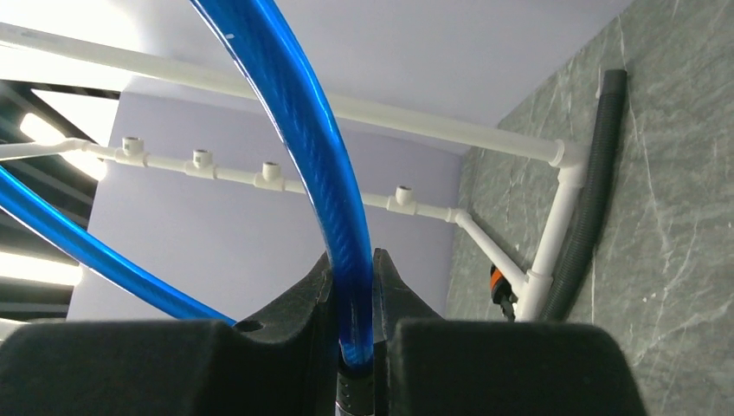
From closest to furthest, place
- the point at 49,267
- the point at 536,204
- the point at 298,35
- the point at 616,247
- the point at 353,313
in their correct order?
the point at 353,313 < the point at 616,247 < the point at 536,204 < the point at 298,35 < the point at 49,267

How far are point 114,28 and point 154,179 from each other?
34.0cm

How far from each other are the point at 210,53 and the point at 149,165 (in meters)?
0.289

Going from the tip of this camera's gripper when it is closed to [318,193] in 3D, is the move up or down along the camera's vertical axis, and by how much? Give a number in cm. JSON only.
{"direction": "up", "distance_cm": 2.2}

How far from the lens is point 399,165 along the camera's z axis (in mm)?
979

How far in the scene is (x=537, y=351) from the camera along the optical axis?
32 millimetres

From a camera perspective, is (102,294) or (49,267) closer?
(102,294)

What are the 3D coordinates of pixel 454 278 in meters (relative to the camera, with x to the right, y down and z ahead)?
(0.188, 0.168, 0.872)

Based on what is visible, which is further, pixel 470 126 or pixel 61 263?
pixel 61 263

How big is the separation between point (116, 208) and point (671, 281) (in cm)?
102.0

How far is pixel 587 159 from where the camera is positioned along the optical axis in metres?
0.440

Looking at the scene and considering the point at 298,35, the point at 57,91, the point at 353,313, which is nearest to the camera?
the point at 353,313

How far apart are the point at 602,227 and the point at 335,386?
1.357ft

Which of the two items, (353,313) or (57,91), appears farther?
(57,91)

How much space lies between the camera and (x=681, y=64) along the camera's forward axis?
354 mm

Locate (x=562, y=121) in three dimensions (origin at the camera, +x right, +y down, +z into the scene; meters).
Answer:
(0.273, -0.122, 0.542)

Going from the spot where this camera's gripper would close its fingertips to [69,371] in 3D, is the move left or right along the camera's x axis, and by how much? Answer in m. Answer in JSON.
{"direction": "left", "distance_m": 0.020}

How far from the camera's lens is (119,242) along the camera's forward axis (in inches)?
33.70

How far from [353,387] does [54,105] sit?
138.9cm

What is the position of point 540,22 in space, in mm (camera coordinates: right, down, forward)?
(226, -247, 504)

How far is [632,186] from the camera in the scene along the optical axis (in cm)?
38.8

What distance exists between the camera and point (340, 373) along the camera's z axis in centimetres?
11.5

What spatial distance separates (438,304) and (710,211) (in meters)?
0.661

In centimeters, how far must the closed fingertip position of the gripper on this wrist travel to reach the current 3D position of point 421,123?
31.1

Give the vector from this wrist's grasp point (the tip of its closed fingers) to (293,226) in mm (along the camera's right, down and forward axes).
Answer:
(-186, 30, 756)

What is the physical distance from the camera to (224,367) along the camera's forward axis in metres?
0.039

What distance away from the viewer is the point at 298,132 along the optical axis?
3.34 inches
